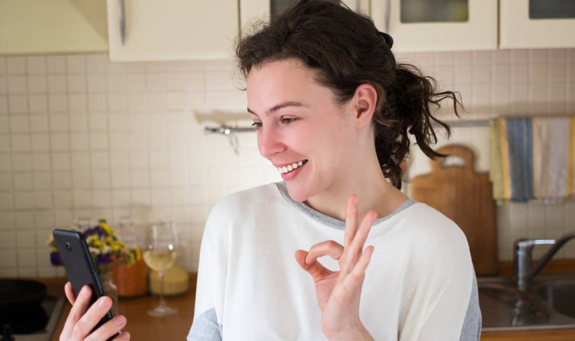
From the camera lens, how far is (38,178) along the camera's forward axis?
222 centimetres

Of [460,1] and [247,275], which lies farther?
[460,1]

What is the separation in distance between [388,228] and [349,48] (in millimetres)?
322

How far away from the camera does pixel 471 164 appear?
7.50ft

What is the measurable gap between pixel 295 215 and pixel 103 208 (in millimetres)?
1248

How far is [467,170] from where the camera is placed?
2.28 metres

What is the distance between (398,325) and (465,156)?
4.28 ft

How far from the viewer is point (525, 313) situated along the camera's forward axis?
6.62 feet

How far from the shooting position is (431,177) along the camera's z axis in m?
2.27

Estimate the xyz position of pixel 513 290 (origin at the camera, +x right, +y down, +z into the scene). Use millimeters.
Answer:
(776, 411, 2199)

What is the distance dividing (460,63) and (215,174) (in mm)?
957

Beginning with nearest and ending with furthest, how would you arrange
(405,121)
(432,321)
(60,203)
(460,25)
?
1. (432,321)
2. (405,121)
3. (460,25)
4. (60,203)

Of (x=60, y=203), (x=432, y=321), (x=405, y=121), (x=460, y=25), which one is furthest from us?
(x=60, y=203)

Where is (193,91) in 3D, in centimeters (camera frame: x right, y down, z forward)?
(-33, -28, 222)

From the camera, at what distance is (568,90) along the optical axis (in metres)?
2.31

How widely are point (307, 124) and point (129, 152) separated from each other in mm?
1332

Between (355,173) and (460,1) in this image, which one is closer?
(355,173)

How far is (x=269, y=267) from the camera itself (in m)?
1.16

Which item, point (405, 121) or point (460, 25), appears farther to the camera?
point (460, 25)

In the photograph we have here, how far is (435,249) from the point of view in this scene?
42.9 inches

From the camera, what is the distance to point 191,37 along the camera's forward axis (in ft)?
6.04

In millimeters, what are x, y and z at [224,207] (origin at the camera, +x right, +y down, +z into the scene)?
(-120, 70, 1212)

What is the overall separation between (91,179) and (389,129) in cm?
133
